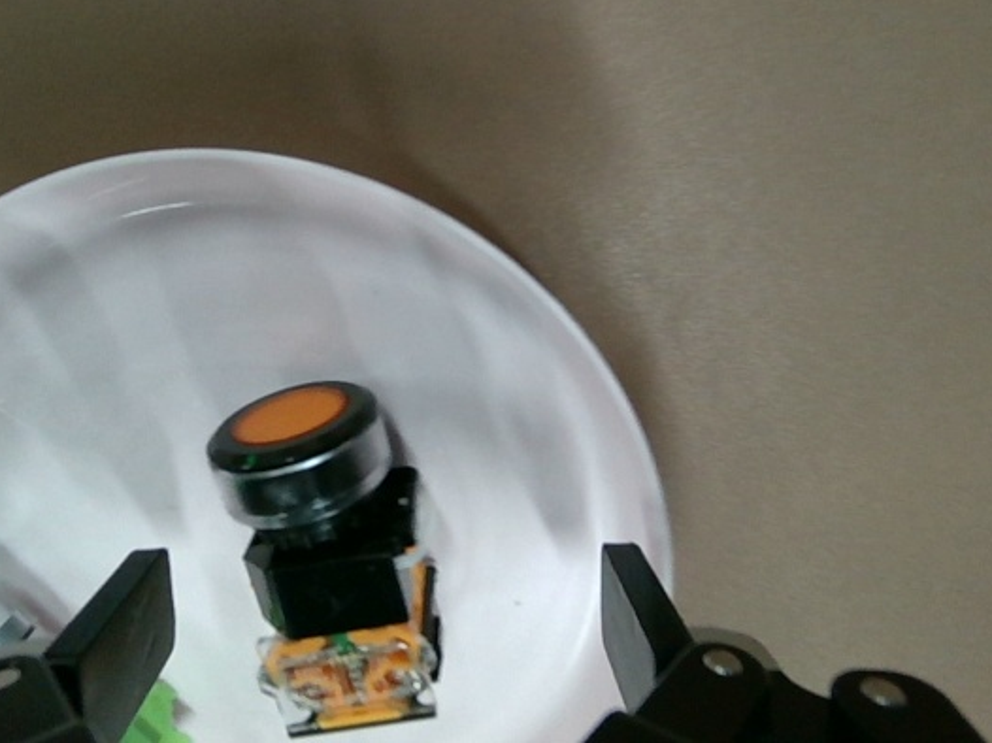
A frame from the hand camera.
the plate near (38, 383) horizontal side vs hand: left
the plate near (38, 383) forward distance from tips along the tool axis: 0.6 centimetres
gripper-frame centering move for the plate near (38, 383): left 7.9 centimetres and up 3.9 centimetres
